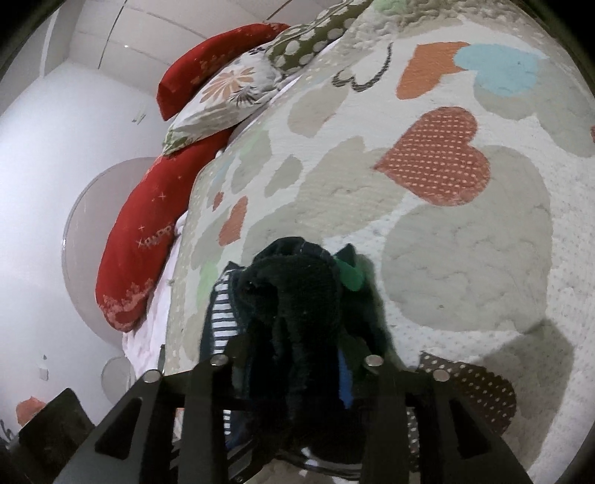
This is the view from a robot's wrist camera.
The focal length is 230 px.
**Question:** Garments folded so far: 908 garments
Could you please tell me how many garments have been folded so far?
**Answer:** 908 garments

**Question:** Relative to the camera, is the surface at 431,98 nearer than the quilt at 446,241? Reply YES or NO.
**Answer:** NO

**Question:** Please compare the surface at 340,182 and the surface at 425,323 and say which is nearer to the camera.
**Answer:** surface at 425,323

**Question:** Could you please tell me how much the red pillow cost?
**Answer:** Can't tell from the photo.

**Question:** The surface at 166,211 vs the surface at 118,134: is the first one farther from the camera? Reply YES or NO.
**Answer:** NO

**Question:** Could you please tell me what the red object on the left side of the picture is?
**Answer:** It is a red pillow with white markings.

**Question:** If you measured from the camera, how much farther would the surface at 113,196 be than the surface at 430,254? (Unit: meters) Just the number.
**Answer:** 1.151

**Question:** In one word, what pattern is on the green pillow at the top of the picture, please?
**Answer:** Dotted

